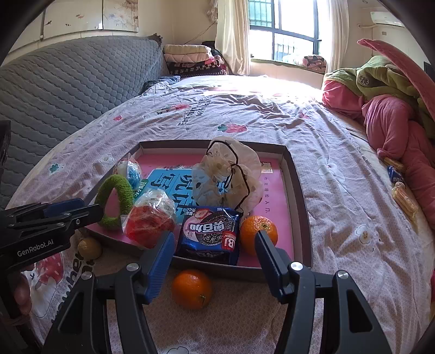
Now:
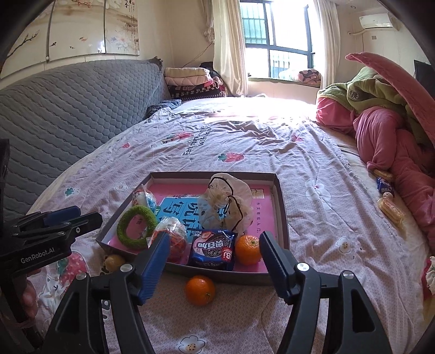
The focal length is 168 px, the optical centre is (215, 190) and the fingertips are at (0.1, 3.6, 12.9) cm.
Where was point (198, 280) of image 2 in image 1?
[189, 277]
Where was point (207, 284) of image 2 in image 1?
[201, 283]
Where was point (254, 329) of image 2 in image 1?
[262, 341]
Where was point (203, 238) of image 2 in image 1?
[197, 217]
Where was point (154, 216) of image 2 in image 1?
[135, 188]
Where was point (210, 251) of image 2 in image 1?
[206, 235]
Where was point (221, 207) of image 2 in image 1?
[222, 179]
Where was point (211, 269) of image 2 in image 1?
[207, 262]
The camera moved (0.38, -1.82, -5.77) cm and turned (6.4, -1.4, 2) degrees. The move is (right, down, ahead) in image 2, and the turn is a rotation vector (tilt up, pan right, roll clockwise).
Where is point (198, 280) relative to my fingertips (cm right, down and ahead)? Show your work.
In image 1: (189, 277)
Lens distortion: too large to triangulate
Estimated depth ≈ 17.6 cm
Right of the camera ≈ -2.0 cm
Down from the camera ≈ 10.6 cm
Offset = (right, down, depth) − fingertips = (-2.0, 10.6, 17.6) − (0.1, 3.6, 12.9) = (-2.1, 7.0, 4.7) cm
Would the fingertips close on that exact spot? no
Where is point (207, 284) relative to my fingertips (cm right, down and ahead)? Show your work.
In image 1: (201, 283)
Lens distortion: too large to triangulate
Estimated depth ≈ 17.5 cm
Right of the camera ≈ -1.0 cm
Down from the camera ≈ 11.1 cm
Offset = (right, down, depth) − fingertips = (-1.0, 11.1, 17.5) − (0.1, 3.6, 12.9) = (-1.1, 7.5, 4.6) cm
Would the fingertips close on that exact spot? no
